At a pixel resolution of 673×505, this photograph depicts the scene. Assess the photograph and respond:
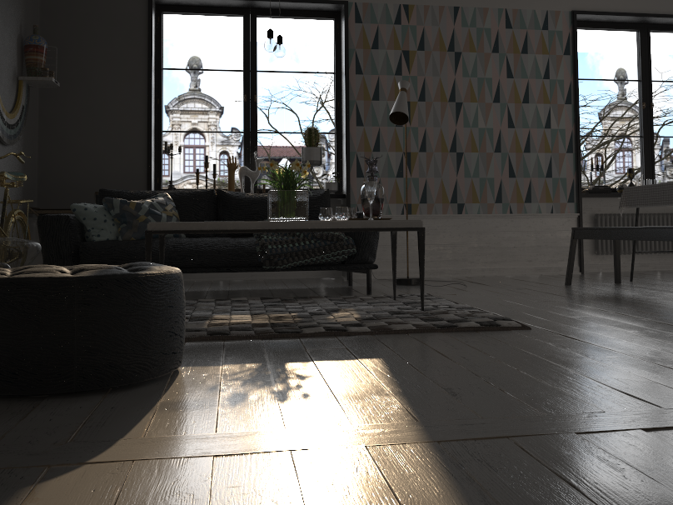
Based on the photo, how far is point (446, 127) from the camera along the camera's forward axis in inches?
275

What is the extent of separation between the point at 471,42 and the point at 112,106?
11.2 ft

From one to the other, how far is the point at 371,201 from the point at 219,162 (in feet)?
111

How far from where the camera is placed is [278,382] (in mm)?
2275

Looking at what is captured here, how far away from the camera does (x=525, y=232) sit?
7.12 meters

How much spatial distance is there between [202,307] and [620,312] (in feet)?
7.63

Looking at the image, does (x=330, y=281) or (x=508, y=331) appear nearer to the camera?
(x=508, y=331)

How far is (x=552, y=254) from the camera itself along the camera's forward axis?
7168mm

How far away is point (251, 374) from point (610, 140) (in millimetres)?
9558

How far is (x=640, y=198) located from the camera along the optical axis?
19.0 ft

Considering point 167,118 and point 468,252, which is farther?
point 167,118

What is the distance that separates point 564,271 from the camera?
7.17 metres

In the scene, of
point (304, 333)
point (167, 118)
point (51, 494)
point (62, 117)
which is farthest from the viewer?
point (167, 118)

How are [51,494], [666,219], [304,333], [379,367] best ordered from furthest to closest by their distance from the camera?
[666,219] > [304,333] > [379,367] > [51,494]

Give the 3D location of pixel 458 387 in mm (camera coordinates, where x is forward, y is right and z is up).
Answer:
(2150, 352, -387)

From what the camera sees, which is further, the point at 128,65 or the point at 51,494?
the point at 128,65

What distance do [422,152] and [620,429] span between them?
546 centimetres

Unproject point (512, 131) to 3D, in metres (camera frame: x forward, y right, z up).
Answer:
(7.08, 1.72, 1.18)

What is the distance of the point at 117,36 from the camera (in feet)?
21.5

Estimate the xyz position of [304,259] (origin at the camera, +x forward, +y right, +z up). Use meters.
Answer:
(5.06, -0.22, -0.05)

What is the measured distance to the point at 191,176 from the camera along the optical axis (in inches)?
1457

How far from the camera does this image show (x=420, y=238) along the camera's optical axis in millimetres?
3951

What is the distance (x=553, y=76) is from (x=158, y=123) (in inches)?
152
